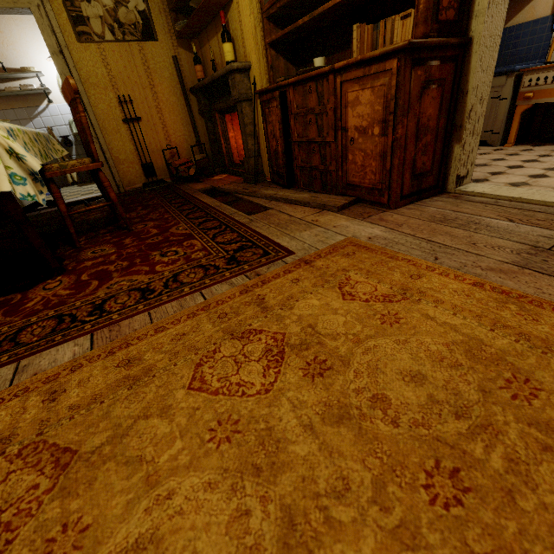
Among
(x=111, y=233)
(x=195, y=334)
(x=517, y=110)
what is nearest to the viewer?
(x=195, y=334)

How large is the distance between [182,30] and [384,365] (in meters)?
4.53

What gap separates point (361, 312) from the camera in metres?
1.05

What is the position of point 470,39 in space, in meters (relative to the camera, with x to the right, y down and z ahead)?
(1.20, -1.47, 1.71)

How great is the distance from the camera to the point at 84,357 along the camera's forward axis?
104cm

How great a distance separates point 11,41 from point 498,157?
7.83 m

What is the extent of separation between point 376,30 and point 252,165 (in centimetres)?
183

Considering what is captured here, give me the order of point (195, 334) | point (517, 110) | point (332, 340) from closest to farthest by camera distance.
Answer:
point (332, 340) < point (195, 334) < point (517, 110)

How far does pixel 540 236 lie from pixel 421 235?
0.53 metres

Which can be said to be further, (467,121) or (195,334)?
(467,121)

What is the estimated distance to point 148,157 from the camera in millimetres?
4281

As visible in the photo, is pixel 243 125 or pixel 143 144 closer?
pixel 243 125

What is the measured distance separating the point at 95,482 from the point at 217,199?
2.82 m

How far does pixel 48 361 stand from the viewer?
1.07 meters

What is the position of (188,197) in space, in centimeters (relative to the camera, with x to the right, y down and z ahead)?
(-104, -93, 324)

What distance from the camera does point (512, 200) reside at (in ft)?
6.04

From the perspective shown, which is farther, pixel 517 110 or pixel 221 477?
pixel 517 110

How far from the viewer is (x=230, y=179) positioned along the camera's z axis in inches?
156

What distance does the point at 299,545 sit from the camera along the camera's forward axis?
20.0 inches

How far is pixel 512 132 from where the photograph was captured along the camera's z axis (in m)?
3.30

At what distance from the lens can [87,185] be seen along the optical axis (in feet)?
18.1

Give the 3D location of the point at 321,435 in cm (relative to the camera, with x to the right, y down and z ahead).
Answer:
(11, 39, 67)

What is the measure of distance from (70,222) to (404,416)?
2481 millimetres
